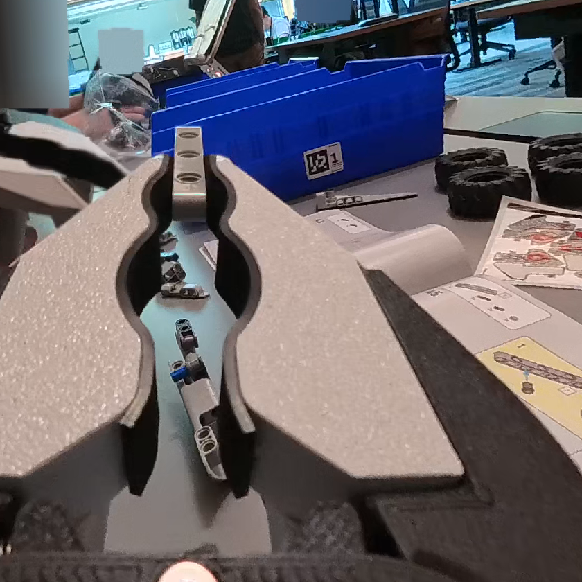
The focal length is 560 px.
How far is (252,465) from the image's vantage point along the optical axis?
7.7cm

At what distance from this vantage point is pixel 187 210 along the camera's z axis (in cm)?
12.3

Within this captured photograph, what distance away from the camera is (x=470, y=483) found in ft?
0.237

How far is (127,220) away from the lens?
101 millimetres

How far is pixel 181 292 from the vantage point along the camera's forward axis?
0.396 m
